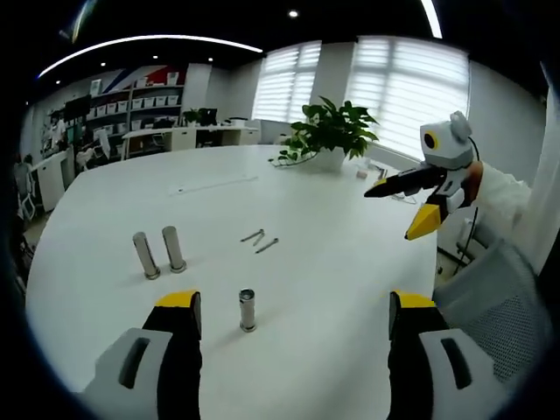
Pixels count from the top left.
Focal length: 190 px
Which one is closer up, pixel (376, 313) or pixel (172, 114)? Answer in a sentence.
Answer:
Pixel (376, 313) is closer.
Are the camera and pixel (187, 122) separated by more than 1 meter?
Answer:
Yes.
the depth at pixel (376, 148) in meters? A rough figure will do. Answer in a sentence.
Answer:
The camera is 2.2 meters from pixel (376, 148).
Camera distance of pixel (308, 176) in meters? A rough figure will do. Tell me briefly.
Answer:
Approximately 0.7 meters.
